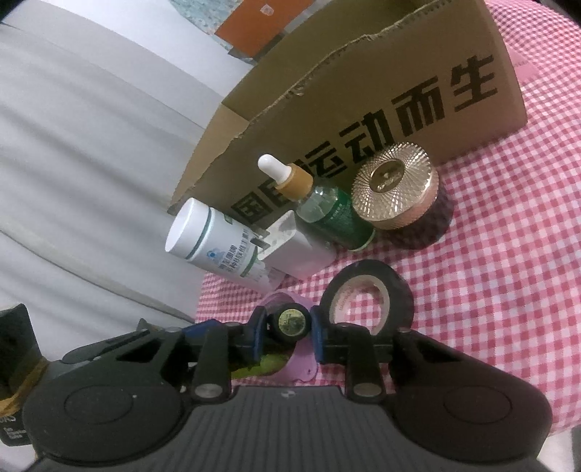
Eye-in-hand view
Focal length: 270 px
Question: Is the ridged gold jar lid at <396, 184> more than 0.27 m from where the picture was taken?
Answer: No

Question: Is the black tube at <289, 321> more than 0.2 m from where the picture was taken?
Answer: No

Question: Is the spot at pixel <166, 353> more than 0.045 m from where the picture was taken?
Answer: Yes

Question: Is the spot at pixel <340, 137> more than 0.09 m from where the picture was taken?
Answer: Yes

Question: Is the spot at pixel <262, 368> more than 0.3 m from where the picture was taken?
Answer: No

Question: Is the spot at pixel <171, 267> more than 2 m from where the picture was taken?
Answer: No

